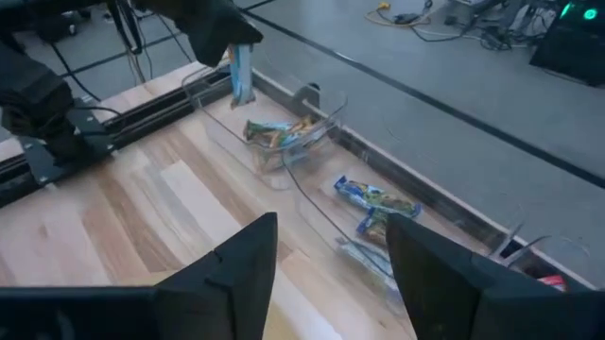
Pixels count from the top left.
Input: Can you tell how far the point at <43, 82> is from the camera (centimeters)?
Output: 43.5 cm
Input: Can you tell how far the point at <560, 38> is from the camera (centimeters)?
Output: 202.1 cm
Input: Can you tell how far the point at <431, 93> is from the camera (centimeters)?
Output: 205.7 cm
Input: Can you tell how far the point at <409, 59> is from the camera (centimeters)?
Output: 235.3 cm
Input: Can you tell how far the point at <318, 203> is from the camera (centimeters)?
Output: 47.2 cm
